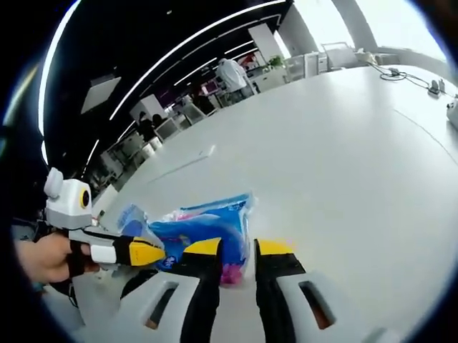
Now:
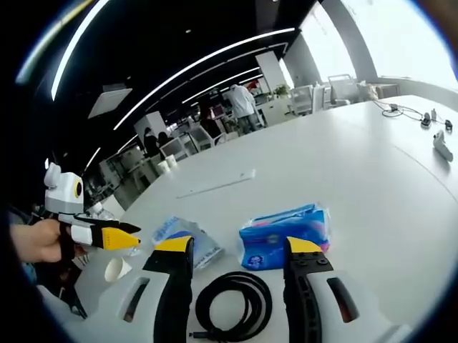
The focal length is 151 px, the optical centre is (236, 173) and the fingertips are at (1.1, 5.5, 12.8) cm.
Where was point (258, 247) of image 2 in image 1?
[174, 247]
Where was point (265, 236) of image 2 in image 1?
[177, 235]
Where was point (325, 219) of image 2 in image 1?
[241, 220]
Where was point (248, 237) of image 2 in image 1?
[162, 234]
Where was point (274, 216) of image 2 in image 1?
[201, 206]
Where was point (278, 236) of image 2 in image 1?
[188, 237]
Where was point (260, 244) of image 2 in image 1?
[176, 244]
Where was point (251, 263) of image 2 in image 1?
[164, 264]
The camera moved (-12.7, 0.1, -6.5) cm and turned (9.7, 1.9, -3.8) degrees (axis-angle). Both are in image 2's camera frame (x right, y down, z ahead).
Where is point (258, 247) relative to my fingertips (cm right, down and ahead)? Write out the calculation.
Match in image 1: (174, 247)
Lens distortion: too large to triangulate
Estimated depth ≈ 21.3 cm
Right of the camera ≈ 3.4 cm
Down from the camera ≈ 11.5 cm
Offset = (right, down, depth) - fingertips = (3.4, 11.5, 21.3) - (1.1, 5.5, 12.8) = (2.3, 6.0, 8.5) cm
Between the fingers? no
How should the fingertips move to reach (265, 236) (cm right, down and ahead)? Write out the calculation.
Match in image 1: (177, 235)
Lens distortion: too large to triangulate
Estimated depth ≈ 21.2 cm
Right of the camera ≈ 4.4 cm
Down from the camera ≈ 9.6 cm
Offset = (right, down, depth) - fingertips = (4.4, 9.6, 21.2) - (1.1, 5.5, 12.8) = (3.3, 4.1, 8.4) cm
Between the fingers? no
